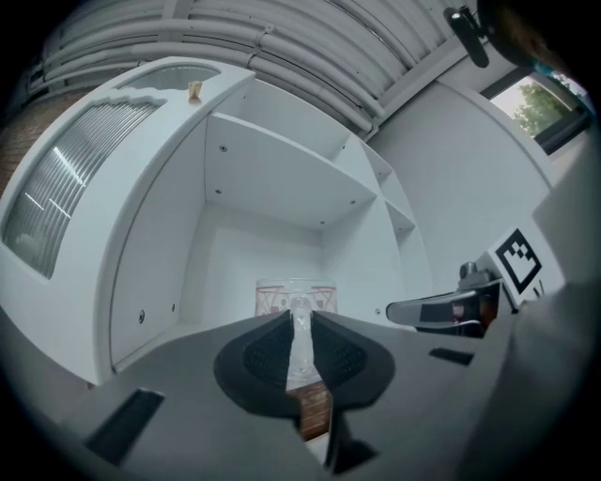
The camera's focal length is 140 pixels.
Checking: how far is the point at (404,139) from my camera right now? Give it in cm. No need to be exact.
85 centimeters.
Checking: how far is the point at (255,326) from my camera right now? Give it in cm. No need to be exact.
8 centimeters.
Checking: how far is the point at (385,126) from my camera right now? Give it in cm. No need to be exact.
102 centimeters.
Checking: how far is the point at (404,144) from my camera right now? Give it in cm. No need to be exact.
85 centimeters.
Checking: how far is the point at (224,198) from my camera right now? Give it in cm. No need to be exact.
34 centimeters.
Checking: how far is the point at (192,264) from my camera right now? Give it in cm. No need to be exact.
28 centimeters.
